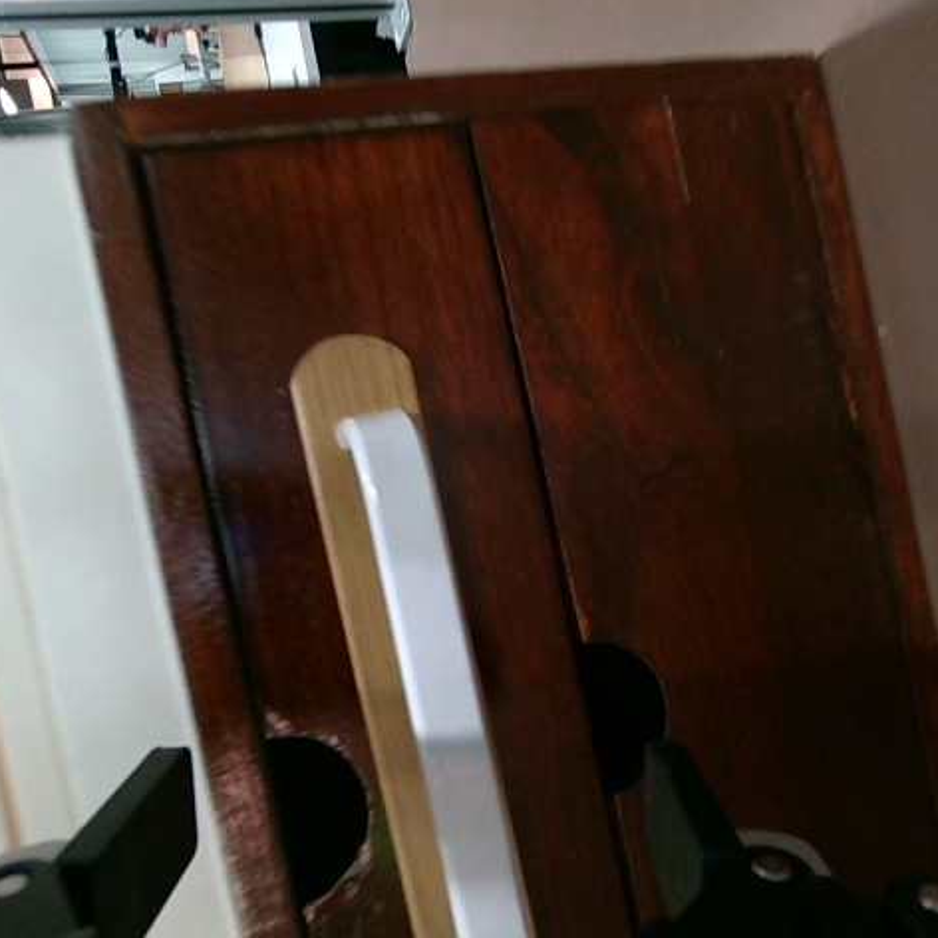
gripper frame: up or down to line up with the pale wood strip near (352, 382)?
Up.
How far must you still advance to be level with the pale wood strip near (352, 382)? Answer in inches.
1.1 inches.
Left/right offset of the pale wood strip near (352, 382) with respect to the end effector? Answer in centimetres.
1.5 centimetres to the left.
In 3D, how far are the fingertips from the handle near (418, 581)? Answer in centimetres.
3.2 centimetres.
